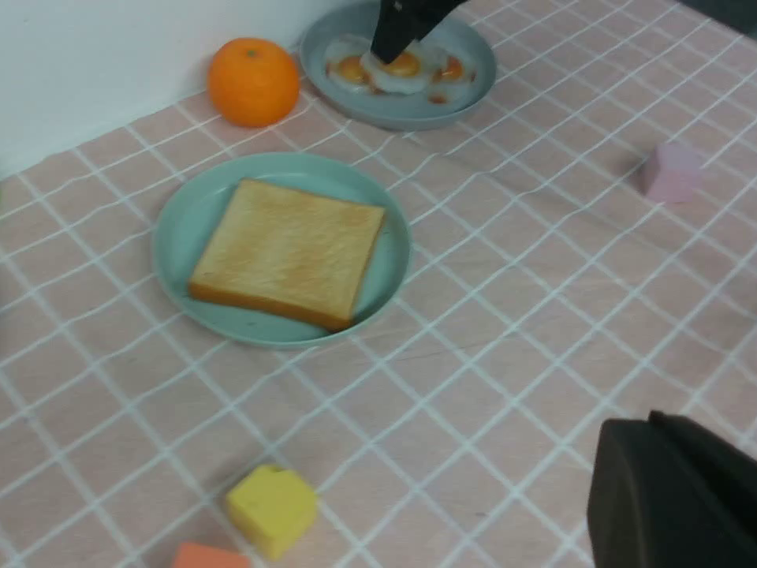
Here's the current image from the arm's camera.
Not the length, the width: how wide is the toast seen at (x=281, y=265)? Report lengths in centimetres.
12.1 centimetres.
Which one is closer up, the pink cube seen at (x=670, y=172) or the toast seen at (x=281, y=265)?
The toast.
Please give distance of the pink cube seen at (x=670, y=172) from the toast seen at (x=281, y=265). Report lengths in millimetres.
346 millimetres.
